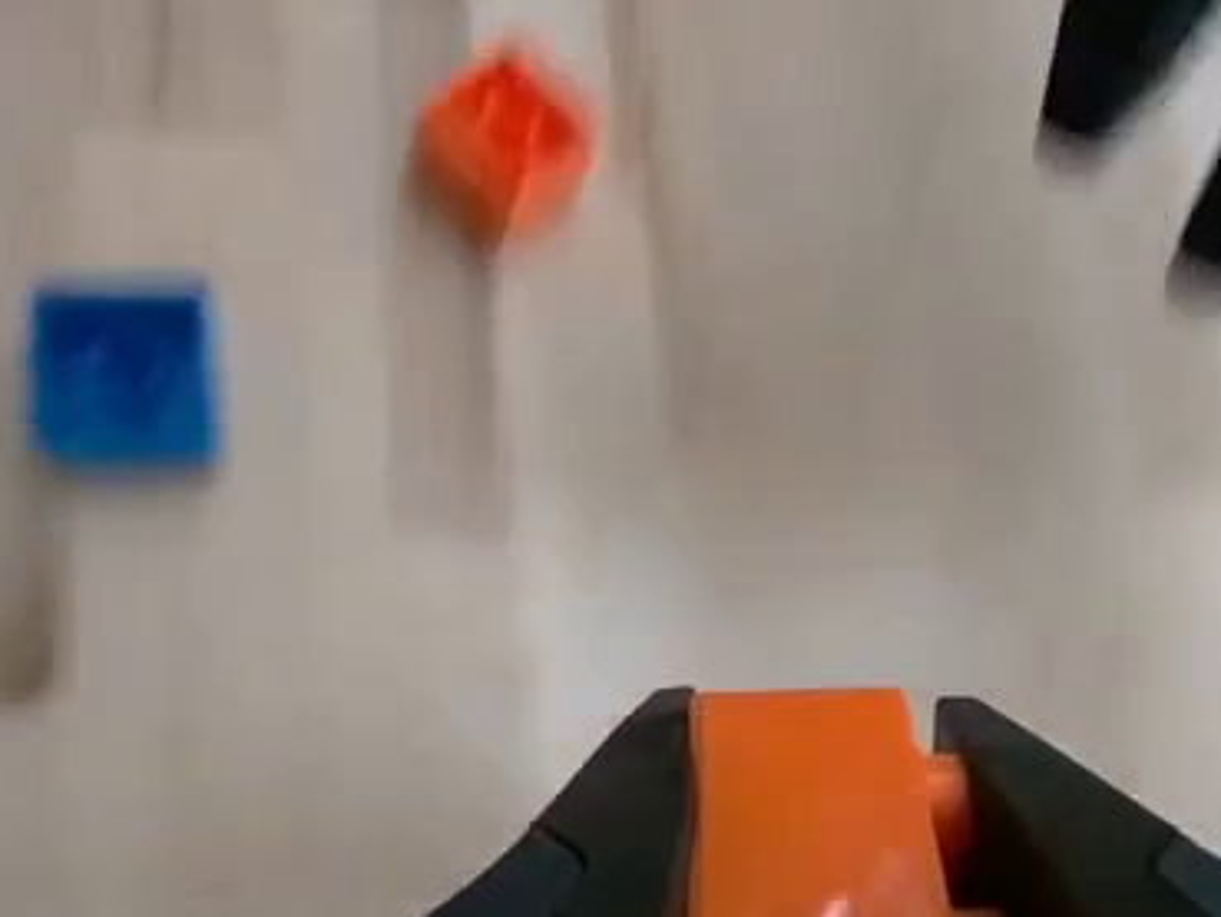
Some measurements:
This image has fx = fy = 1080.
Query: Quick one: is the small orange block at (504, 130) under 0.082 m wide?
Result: Yes
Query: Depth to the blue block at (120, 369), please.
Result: About 0.213 m from the camera.
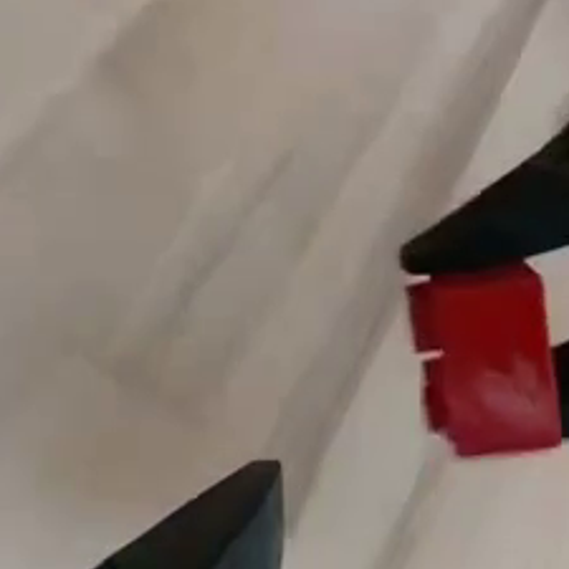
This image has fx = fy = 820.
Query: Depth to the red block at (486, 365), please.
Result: About 0.145 m from the camera.
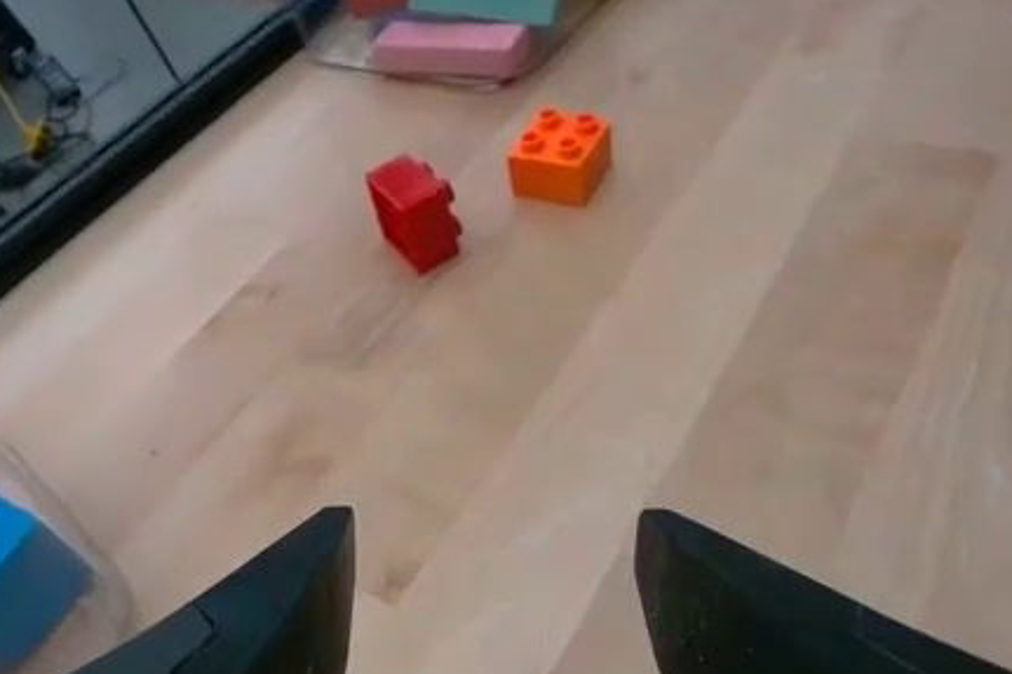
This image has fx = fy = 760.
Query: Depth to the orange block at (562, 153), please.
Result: About 0.293 m from the camera.
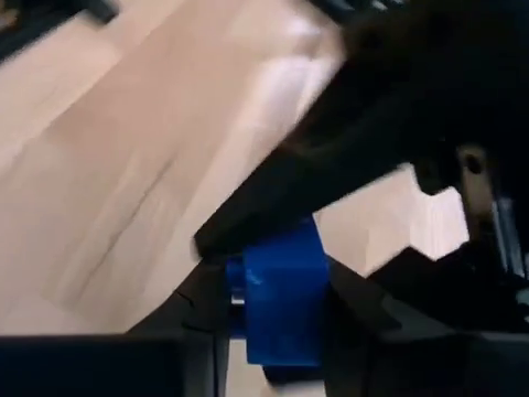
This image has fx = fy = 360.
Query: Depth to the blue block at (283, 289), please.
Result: About 0.081 m from the camera.
